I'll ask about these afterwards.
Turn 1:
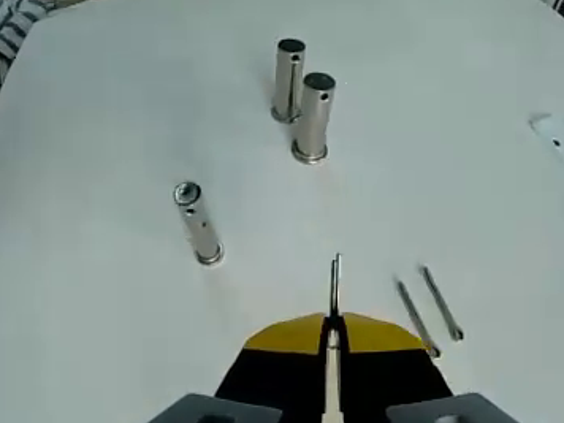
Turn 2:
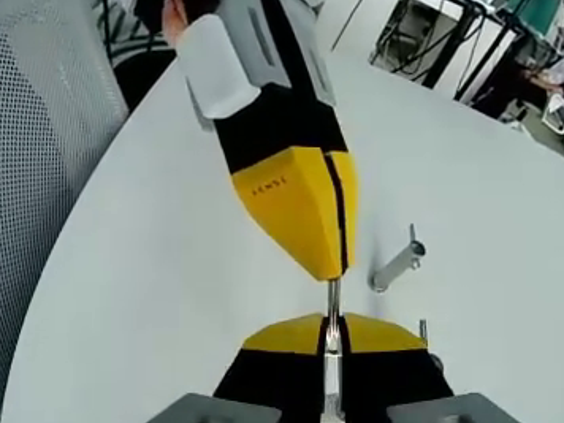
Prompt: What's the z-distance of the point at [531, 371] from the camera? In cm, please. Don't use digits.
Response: Twenty-five centimetres.

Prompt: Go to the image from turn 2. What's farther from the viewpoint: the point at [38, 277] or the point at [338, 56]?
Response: The point at [338, 56].

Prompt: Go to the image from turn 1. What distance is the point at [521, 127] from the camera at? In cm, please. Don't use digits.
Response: Twenty-seven centimetres.

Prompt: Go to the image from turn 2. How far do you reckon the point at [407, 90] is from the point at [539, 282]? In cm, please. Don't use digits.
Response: Thirty-five centimetres.

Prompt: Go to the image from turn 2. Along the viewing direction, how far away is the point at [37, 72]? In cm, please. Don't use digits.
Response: Nineteen centimetres.

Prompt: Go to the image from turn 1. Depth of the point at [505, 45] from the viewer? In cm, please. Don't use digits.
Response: Thirty-seven centimetres.

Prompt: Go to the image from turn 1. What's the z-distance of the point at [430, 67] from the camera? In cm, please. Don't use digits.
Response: Thirty-one centimetres.

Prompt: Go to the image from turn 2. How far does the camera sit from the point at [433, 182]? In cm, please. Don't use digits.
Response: Thirty-seven centimetres.

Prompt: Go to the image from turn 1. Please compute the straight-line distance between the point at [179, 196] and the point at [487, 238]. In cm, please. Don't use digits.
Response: Twenty centimetres.

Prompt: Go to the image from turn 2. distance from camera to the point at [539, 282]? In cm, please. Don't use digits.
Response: Thirty-two centimetres.

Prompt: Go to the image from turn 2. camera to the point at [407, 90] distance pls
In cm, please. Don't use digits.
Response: Forty-eight centimetres.

